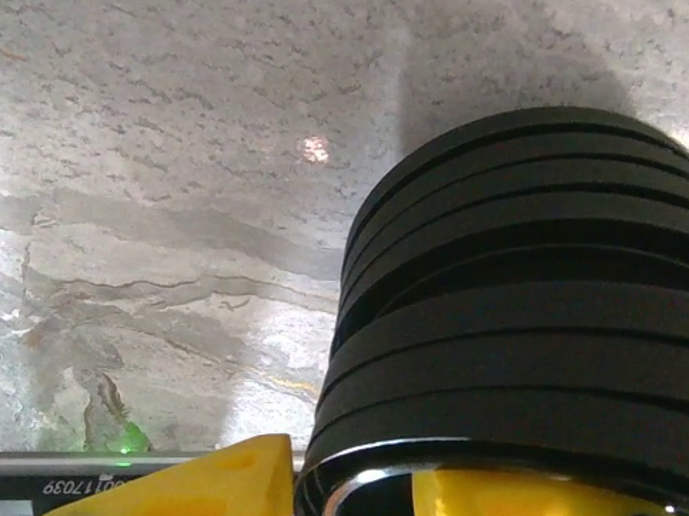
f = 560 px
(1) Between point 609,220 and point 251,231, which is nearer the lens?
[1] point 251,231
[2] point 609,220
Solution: [2] point 609,220
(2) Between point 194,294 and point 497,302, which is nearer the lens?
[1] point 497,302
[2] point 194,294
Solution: [1] point 497,302
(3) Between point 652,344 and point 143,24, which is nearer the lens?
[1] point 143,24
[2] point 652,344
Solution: [2] point 652,344
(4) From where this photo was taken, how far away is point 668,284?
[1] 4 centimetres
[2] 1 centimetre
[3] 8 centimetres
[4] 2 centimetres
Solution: [3] 8 centimetres
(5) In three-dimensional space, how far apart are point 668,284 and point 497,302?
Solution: 3 centimetres
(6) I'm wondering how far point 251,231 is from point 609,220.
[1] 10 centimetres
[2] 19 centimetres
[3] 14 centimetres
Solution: [1] 10 centimetres
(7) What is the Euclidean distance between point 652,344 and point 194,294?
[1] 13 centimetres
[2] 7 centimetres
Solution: [1] 13 centimetres
